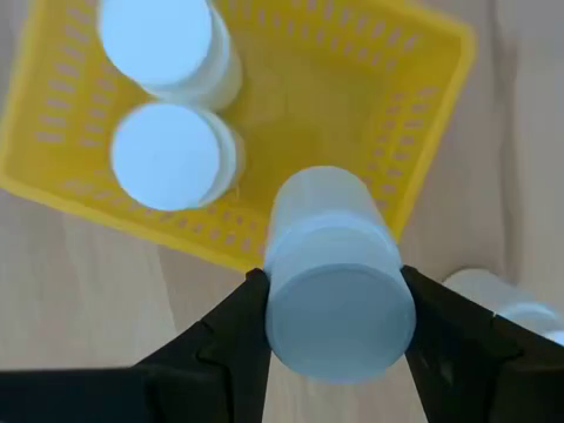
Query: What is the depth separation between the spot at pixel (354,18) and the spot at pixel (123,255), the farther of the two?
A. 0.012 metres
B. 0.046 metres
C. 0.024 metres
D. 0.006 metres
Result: B
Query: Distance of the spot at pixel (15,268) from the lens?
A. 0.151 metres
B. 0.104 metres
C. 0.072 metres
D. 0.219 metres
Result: D
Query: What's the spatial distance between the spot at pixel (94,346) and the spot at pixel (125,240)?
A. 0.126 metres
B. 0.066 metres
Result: B
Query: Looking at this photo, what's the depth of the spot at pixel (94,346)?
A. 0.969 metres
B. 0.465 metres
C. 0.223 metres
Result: C
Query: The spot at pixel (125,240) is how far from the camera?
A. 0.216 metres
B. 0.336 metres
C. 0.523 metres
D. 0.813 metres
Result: A
